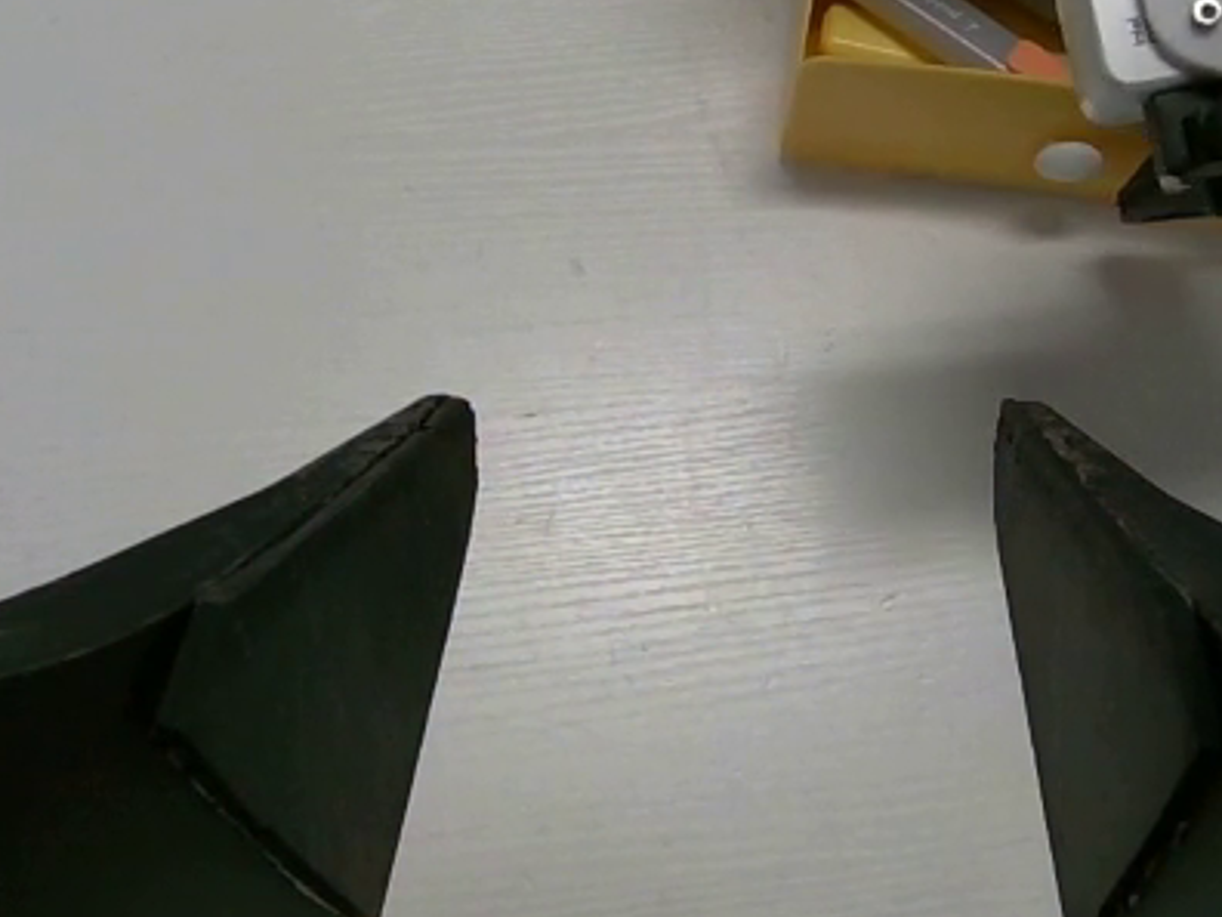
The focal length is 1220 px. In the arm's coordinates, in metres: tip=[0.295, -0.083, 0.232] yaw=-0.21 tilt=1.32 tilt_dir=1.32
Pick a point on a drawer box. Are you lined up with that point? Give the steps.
Drawer box: at (881, 109)
Spot straight below the gripper: (643, 668)
Gap right in the picture ≈ 0.065 m
Gap up in the picture ≈ 0.168 m
Picture right, in the arm's axes = (cos(yaw), sin(yaw)) = (cos(-0.21), sin(-0.21)) = (0.978, -0.208)
Picture up, in the arm's axes = (-sin(yaw), cos(yaw)) = (0.208, 0.978)
Move = gap right × picture right + gap up × picture up = 0.065 × (0.978, -0.208) + 0.168 × (0.208, 0.978) = (0.099, 0.151) m
Target = tip + move = (0.295, -0.083) + (0.099, 0.151) = (0.394, 0.068) m
Length of the move = √(0.099² + 0.151²) = 0.181 m
Lined up (within 0.02 m)? 0.181 ≥ 0.02, so no
